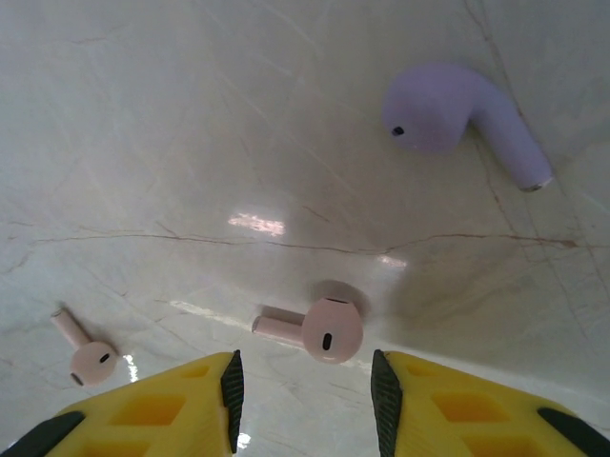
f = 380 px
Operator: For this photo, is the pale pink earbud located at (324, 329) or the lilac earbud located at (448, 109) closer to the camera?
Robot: the lilac earbud
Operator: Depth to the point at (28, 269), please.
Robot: 143 mm
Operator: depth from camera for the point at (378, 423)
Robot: 88 mm
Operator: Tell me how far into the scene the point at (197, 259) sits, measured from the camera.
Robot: 110 mm
